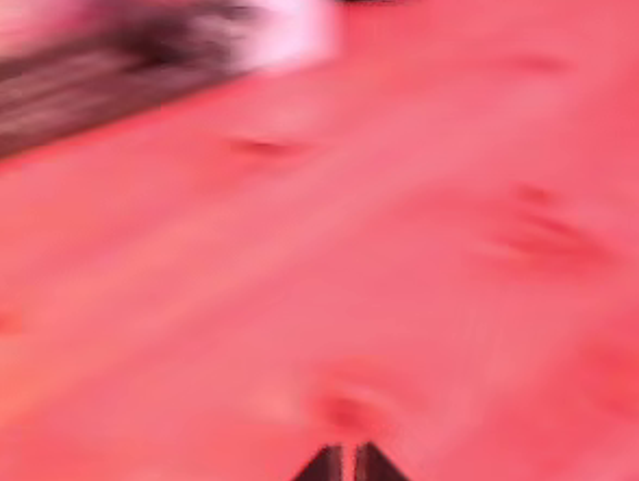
Tell me the distance from the viewpoint to pixel (598, 11).
Answer: 0.551 m
farther from camera: pixel (188, 175) or pixel (220, 460)?
Answer: pixel (188, 175)
how far pixel (188, 175) from pixel (161, 366)
Answer: 0.107 m
Report the depth difference of pixel (607, 40) with respect to pixel (418, 340).
Answer: 0.157 m
Can you measure pixel (598, 11) to pixel (418, 340)?
Answer: 0.269 m
